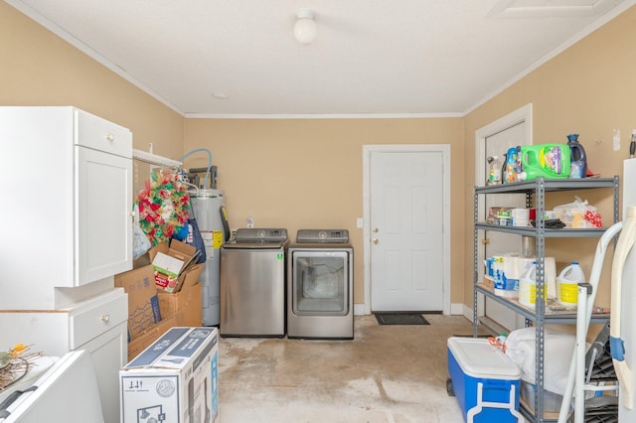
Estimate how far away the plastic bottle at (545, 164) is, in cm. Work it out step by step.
Opposite edges: (519, 159), (571, 159)
Physical span: about 28.3 cm
Span in pixels = 571 - 519 = 52 px
Focal length: about 320 px
Depth = focal length * physical span / span in pixels = 320 * 28.3 / 52 = 174.2 cm
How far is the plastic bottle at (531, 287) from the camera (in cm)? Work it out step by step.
Opposite edges: (532, 261), (532, 308)
Physical span: about 26.5 cm
Span in pixels = 308 - 261 = 47 px
Depth = focal length * physical span / span in pixels = 320 * 26.5 / 47 = 180.4 cm
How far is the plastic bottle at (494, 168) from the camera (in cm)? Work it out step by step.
Opposite edges: (494, 155), (493, 184)
Physical span: about 19.8 cm
Span in pixels = sqrt((494 - 493)^2 + (184 - 155)^2) = 29 px
Depth = focal length * physical span / span in pixels = 320 * 19.8 / 29 = 218.5 cm
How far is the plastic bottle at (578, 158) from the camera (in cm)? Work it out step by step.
Opposite edges: (575, 133), (579, 178)
Physical span: about 25.2 cm
Span in pixels = sqrt((579 - 575)^2 + (178 - 133)^2) = 45 px
Depth = focal length * physical span / span in pixels = 320 * 25.2 / 45 = 179.2 cm
